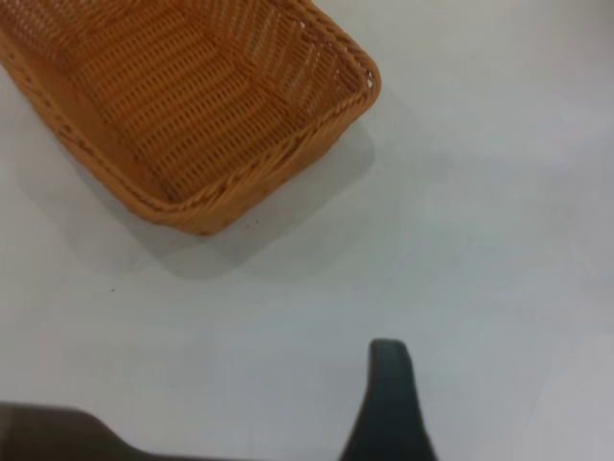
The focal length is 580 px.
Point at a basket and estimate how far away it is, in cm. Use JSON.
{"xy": [193, 105], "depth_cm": 49.8}
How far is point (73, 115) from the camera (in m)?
0.420
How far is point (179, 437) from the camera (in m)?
0.393
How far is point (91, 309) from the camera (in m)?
0.428
